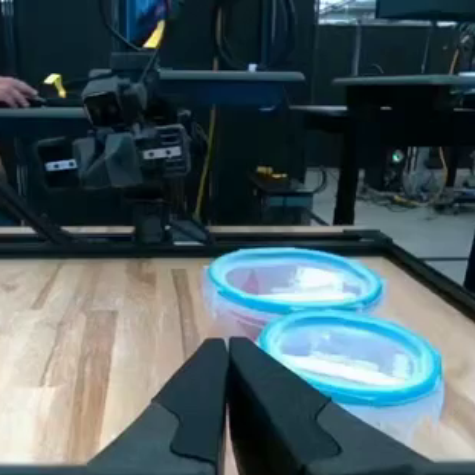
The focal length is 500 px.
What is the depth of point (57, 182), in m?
0.604
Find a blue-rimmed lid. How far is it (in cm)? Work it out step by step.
Position in the image: (362, 359)
Endpoints: (260, 342), (442, 376)
Size in pixels = sqrt((442 - 260)^2 + (376 - 342)^2) = 185 px
Actual size ≈ 10.1 cm
Depth = focal length * actual size / size in pixels = 500 * 10.1 / 185 = 27.3 cm
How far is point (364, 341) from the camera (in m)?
0.313
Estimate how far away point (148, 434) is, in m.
0.065
